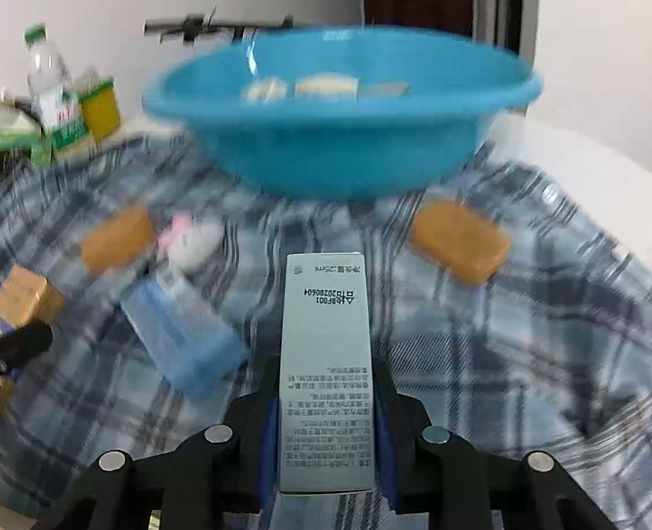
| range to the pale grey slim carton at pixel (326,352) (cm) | 10.6 |
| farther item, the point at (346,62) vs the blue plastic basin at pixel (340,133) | point at (346,62) |
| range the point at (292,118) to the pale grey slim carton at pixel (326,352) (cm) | 11.2 |
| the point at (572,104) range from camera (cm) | 110.1 |
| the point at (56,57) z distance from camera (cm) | 30.8 |
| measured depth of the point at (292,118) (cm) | 16.0 |
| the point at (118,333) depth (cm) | 18.9 |
